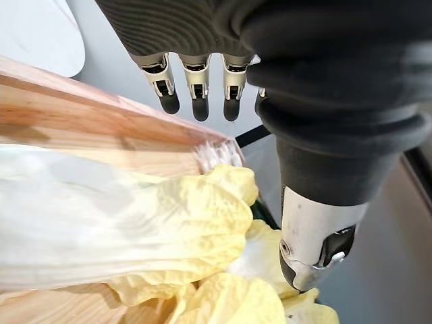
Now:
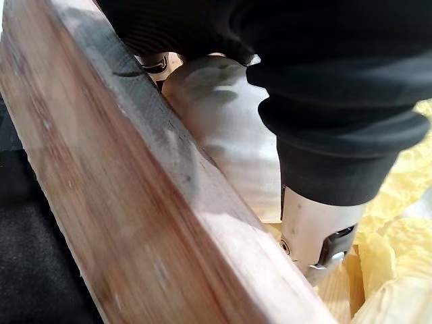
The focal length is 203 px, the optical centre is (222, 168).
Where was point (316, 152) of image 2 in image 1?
on the gripper
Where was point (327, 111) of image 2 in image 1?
on the gripper
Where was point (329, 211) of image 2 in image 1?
on the gripper
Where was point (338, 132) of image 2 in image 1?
on the gripper
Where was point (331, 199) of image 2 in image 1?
on the gripper
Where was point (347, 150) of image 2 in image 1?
on the gripper
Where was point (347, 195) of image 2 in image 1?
on the gripper
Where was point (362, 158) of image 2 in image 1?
on the gripper
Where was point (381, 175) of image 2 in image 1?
on the gripper
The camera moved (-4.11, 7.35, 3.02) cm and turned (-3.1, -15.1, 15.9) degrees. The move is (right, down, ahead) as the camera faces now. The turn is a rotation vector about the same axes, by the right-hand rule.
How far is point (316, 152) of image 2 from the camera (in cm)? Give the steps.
Match in image 1: it moves with the camera, so can't triangulate
Depth by eye ≈ 5.5 cm
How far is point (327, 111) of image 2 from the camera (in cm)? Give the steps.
Match in image 1: it moves with the camera, so can't triangulate
Depth by eye ≈ 5.0 cm
